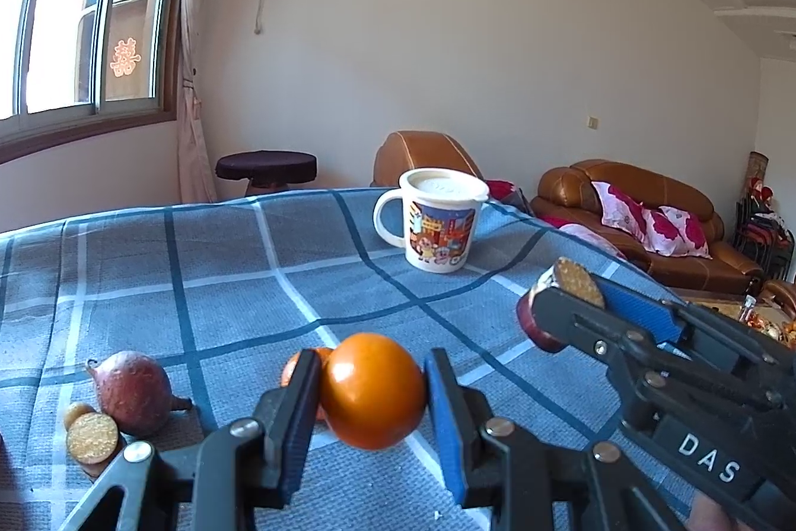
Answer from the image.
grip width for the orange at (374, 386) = 3.3 cm
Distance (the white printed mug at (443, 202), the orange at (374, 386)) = 28.0 cm
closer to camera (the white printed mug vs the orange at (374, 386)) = The orange
